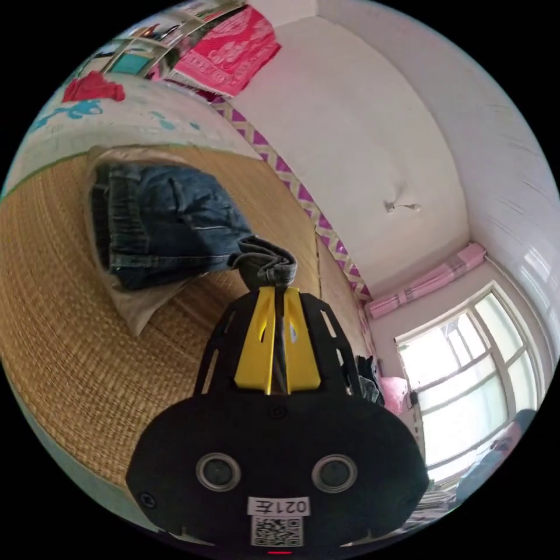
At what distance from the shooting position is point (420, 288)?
2.084 metres

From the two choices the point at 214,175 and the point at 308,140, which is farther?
the point at 308,140

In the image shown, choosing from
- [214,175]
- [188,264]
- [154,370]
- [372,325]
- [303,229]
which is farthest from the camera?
[372,325]

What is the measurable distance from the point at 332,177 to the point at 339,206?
0.405 metres

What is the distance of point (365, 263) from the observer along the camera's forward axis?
2447 millimetres

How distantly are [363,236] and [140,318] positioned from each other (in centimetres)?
257.7

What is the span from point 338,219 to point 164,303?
90.94 inches

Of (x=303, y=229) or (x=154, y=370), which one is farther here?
(x=303, y=229)

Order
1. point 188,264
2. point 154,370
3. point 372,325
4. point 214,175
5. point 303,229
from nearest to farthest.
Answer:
point 154,370 < point 188,264 < point 214,175 < point 303,229 < point 372,325

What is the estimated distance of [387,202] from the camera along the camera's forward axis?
1.825 meters

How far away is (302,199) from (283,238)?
52.72 inches

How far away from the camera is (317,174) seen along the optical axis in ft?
5.873

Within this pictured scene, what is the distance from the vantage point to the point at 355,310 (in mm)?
1966

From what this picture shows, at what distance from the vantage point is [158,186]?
0.258 metres

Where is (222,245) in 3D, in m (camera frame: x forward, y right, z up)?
(0.382, -0.145, 0.097)

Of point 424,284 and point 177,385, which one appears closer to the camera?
point 177,385

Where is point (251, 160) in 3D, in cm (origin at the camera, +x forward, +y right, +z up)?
(126.7, -28.0, 116.3)

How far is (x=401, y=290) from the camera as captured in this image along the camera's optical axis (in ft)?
7.745

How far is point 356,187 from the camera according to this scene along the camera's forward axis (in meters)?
1.808

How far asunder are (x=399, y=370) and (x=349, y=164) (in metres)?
2.774

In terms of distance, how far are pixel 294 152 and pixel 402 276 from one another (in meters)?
2.566

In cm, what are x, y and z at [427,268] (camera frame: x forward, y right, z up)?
(220.1, 256.9, 29.3)

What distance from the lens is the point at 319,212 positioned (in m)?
2.063
